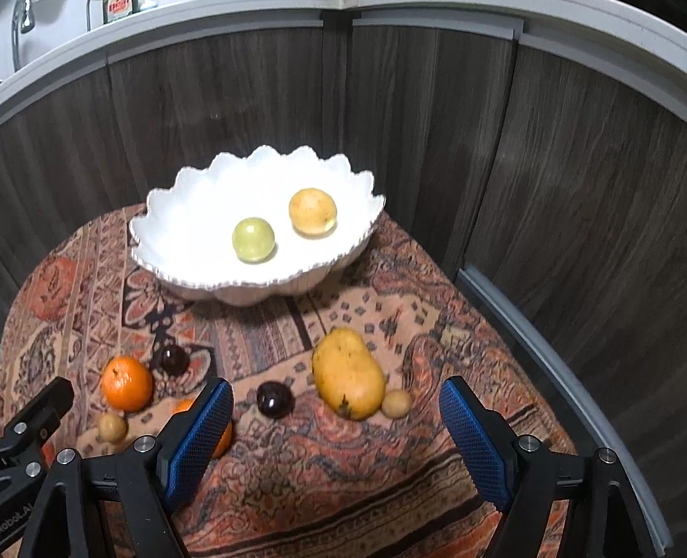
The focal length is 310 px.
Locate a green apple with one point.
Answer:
[254,240]

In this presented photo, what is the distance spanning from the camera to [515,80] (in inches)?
9.50

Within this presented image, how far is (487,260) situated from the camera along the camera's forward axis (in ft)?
1.260

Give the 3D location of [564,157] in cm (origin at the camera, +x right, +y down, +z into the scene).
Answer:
(21.9, -12.4, 23.1)

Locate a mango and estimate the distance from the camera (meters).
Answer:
[347, 372], 0.206 meters

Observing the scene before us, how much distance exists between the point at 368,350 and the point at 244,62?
1.708 feet

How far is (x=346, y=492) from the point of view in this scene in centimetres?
17.2

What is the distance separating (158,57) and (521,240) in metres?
0.611

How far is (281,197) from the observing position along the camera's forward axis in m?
0.407

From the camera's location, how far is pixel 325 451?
0.633 feet

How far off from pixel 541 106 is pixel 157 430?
0.461 m

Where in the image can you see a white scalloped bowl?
[172, 272]

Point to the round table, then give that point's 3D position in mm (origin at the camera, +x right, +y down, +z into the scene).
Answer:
(356, 511), at (10, 154, 162)

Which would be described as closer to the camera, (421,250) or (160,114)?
(421,250)

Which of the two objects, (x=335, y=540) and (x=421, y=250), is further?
(x=421, y=250)

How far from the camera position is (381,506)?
0.165m

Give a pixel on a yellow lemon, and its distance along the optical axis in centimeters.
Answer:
(313, 212), 32.9 centimeters

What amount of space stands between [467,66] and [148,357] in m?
0.467

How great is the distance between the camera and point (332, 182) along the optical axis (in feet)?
1.288

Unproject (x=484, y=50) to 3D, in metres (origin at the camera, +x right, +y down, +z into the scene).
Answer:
(0.159, -0.259, 0.249)

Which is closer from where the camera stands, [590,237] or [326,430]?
[326,430]

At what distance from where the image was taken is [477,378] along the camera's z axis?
0.237m
